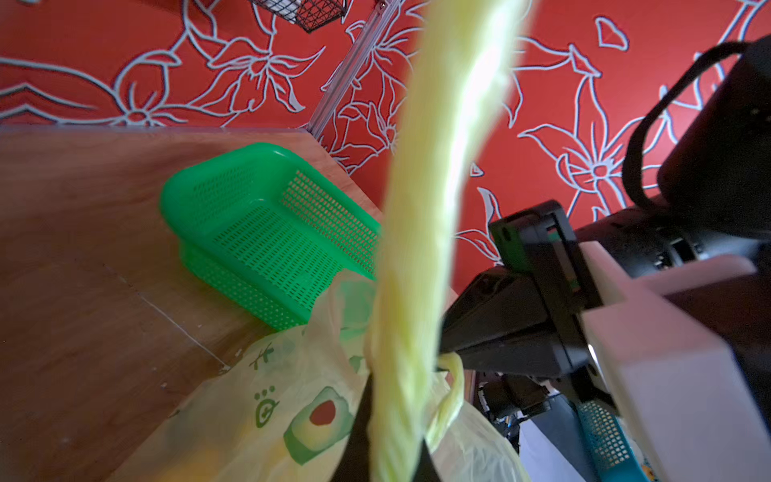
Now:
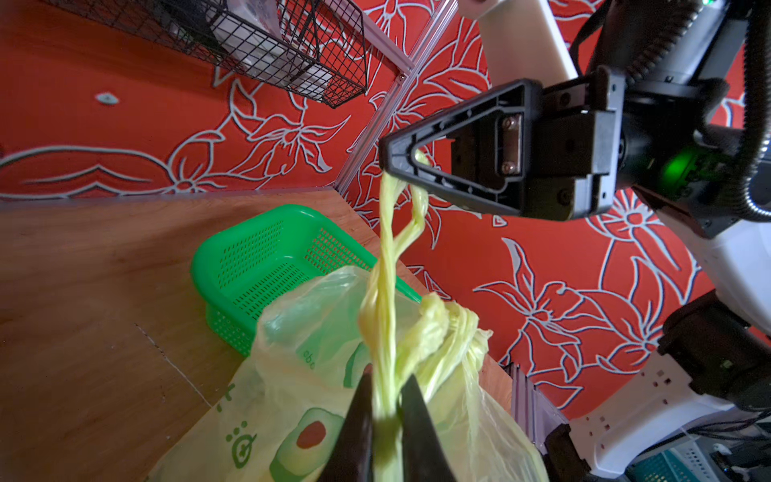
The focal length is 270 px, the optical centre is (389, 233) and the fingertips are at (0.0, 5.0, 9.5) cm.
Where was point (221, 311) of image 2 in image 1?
[199, 251]
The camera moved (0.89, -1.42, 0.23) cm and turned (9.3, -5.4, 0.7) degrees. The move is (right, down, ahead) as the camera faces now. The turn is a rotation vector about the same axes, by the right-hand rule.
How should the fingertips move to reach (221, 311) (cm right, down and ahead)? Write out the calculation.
In image 1: (199, 251)
Lens distortion: small, but non-square pixels can throw off triangulation
Depth ≈ 28.4 cm
Right of the camera ≈ -17.8 cm
Down from the camera ≈ 7.8 cm
Offset = (right, down, depth) − fingertips = (-17.8, 7.8, 28.4) − (0.0, 5.0, 9.5) = (-17.8, 2.8, 18.9) cm
Is that point where the fingertips would close? no
